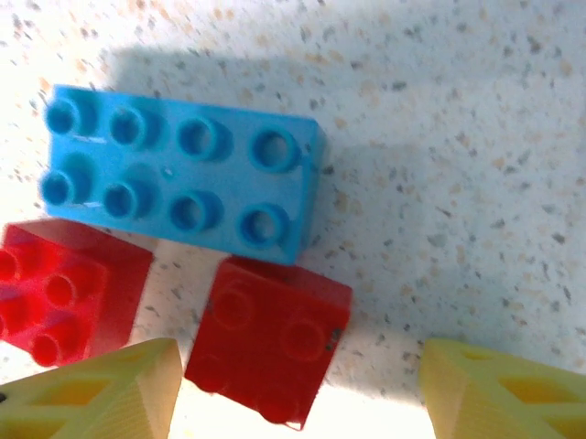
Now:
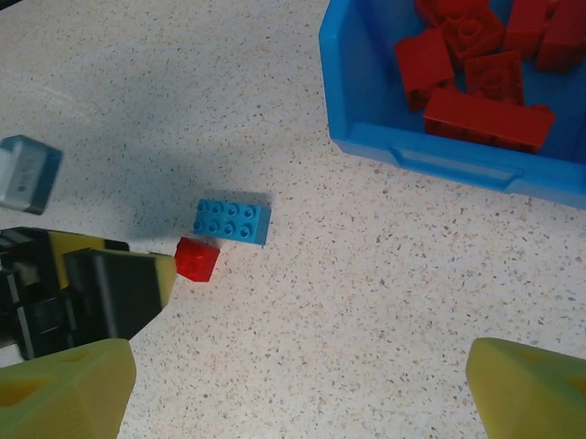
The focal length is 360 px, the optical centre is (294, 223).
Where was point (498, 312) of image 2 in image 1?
out of view
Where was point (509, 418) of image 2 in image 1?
on the gripper
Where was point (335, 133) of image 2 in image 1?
out of view
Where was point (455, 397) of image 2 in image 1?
out of view
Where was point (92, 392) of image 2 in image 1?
on the gripper
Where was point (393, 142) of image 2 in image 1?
out of view
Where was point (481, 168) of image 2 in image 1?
out of view
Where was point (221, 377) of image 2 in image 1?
out of view
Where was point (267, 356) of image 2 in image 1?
out of view
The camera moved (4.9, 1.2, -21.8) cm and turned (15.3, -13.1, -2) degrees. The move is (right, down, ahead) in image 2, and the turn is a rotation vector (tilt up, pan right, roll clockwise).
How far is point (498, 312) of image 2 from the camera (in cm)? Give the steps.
Same point in image 1: out of view, so can't triangulate
Depth ≈ 22.9 cm
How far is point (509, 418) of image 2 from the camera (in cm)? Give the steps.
Same point in image 1: it moves with the camera, so can't triangulate
Depth ≈ 7.7 cm
